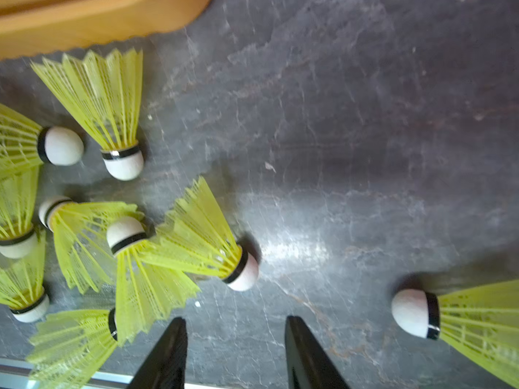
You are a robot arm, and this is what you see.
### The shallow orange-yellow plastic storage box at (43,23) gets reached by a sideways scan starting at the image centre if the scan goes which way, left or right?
left

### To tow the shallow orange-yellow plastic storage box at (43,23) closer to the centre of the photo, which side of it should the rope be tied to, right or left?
right

